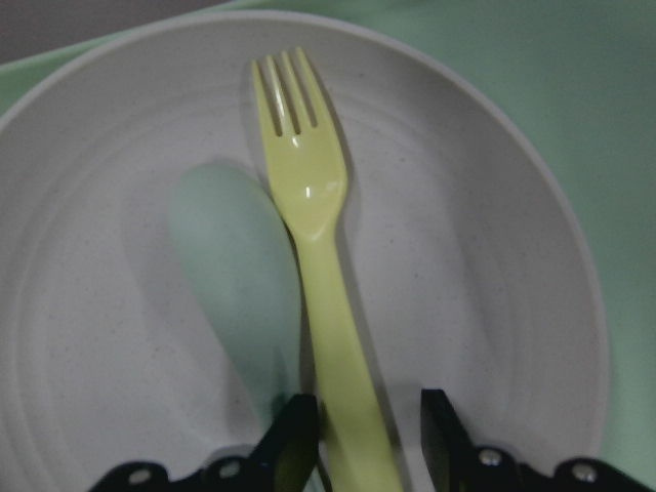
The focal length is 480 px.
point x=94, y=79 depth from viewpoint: 0.14 m
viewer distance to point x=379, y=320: 0.16 m
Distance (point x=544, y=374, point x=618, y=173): 0.07 m
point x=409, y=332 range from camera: 0.16 m
